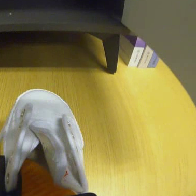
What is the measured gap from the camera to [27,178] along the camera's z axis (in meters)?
0.100

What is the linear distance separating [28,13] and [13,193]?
0.315 meters

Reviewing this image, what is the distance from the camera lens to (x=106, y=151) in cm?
25.5

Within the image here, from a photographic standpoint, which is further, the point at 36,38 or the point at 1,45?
the point at 36,38

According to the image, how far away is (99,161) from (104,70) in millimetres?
233

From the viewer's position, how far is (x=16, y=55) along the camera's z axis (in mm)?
347

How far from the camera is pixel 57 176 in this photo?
0.366 feet

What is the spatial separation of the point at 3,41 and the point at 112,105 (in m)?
0.348

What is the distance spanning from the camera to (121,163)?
0.813 ft

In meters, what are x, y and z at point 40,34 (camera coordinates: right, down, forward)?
(-0.159, -0.217, 0.441)

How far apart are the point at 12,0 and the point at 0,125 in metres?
0.356

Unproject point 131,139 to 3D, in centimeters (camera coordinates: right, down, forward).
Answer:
(6.6, 7.9, 28.4)

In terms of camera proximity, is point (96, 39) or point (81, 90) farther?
point (96, 39)

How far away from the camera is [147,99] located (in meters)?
0.364

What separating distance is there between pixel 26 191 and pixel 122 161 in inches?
7.67

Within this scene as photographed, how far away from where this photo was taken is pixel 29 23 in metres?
0.224

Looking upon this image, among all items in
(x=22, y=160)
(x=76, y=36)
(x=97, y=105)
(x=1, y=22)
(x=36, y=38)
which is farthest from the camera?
(x=76, y=36)

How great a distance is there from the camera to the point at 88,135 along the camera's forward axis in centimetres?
26.4

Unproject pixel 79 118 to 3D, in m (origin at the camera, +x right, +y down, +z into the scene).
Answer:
(-0.031, 0.039, 0.281)

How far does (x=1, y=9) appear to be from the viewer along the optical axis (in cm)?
25.8

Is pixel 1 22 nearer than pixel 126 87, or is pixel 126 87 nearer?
pixel 1 22

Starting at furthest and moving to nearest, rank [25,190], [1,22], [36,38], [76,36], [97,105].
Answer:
[76,36] → [36,38] → [97,105] → [1,22] → [25,190]

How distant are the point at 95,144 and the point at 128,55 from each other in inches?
10.56
